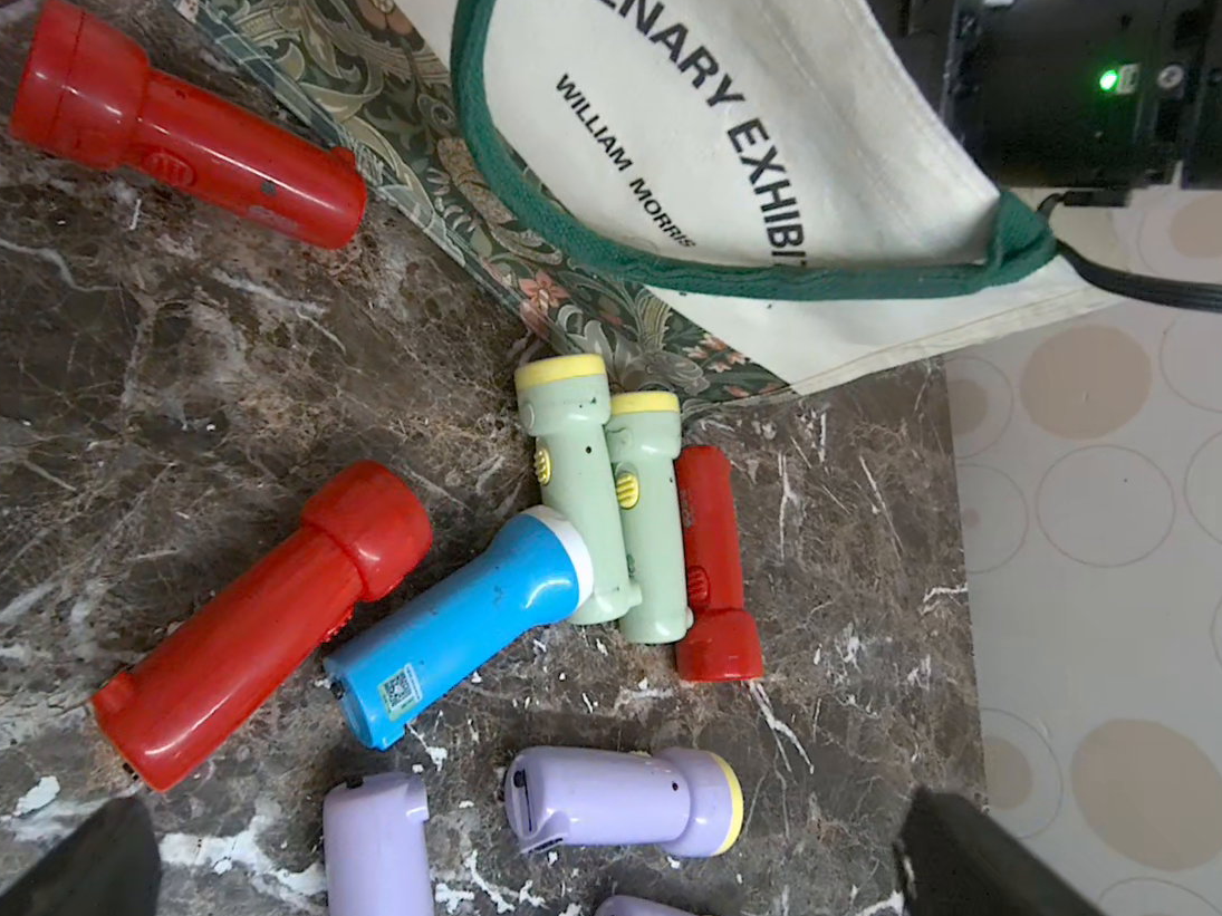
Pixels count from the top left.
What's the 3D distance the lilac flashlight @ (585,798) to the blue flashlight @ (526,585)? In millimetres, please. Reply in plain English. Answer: The blue flashlight @ (526,585) lies at a distance from the lilac flashlight @ (585,798) of about 90 mm.
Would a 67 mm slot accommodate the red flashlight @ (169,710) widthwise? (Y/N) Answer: Y
